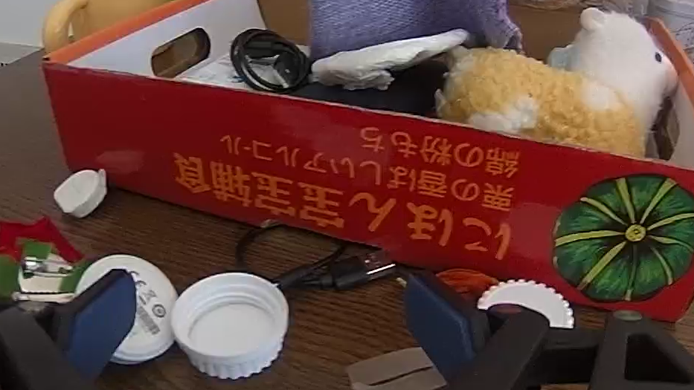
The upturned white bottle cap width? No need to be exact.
41 millimeters

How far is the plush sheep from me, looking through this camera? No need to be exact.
221 millimeters

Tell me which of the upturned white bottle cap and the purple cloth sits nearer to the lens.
the upturned white bottle cap

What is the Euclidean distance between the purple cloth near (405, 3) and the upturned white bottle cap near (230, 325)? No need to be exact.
185 millimeters

